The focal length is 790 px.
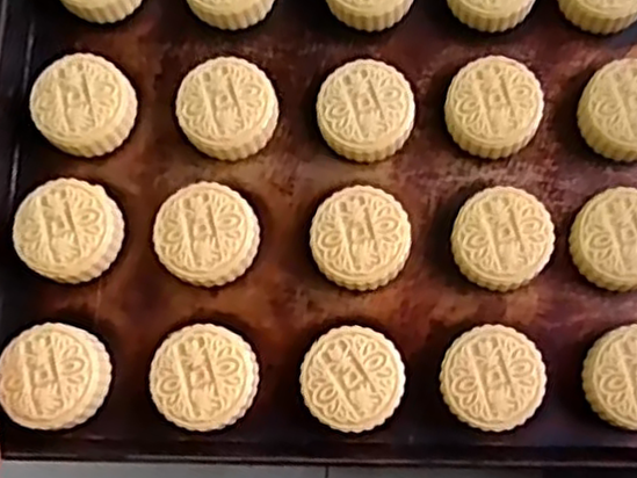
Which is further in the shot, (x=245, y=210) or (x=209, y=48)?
(x=209, y=48)

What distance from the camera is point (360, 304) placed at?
54.2 cm

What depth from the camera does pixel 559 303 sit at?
526 mm

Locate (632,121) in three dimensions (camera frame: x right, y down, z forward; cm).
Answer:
(21.2, -8.0, 51.9)

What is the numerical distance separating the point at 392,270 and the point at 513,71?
0.16m

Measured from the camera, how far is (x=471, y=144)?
1.770 feet

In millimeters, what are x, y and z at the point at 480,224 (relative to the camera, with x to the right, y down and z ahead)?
(107, -10, 515)

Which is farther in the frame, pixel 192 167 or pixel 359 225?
pixel 192 167

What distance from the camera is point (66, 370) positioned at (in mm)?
521

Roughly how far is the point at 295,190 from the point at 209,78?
9.6 centimetres

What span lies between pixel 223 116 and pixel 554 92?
9.21 inches

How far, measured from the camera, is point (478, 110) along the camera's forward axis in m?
0.53

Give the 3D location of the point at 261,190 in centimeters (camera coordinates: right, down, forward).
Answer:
(-3.9, -3.4, 56.7)

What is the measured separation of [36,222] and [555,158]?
0.35 metres

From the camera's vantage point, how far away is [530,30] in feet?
1.88

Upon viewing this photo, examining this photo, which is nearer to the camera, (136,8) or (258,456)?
(258,456)

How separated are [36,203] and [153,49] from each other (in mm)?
143

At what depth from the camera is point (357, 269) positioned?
20.41 inches

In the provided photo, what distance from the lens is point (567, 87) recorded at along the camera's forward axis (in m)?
0.56

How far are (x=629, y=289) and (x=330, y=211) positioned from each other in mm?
204

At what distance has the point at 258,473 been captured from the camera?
1340mm
